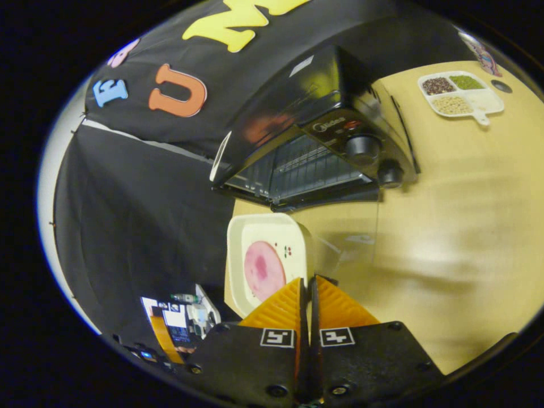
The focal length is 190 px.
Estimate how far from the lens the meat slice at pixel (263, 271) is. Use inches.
Around 8.0 in.
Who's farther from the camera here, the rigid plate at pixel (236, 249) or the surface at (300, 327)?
It's the rigid plate at pixel (236, 249).
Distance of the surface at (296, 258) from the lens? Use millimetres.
Estimated at 163 mm.
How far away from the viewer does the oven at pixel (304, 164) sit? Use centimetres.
It's about 37.9 cm away.
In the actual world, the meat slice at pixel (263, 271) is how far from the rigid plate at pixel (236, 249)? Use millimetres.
They're about 63 mm apart.
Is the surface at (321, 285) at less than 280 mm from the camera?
yes
